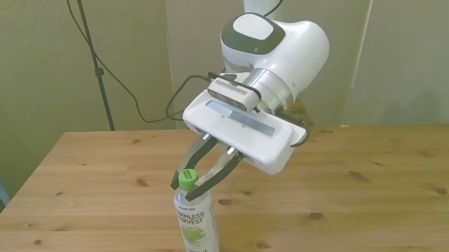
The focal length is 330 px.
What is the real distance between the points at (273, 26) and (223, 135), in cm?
19.4
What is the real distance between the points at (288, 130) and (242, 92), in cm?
10.2
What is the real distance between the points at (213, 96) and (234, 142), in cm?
11.2
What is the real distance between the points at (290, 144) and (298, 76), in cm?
12.1
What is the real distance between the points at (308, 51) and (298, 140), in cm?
15.0
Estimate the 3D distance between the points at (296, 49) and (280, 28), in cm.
4.6
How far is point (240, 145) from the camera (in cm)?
47.5
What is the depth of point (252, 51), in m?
0.521
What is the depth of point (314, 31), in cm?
52.2
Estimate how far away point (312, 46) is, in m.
0.510
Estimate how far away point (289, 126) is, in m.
0.461
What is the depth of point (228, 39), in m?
0.540
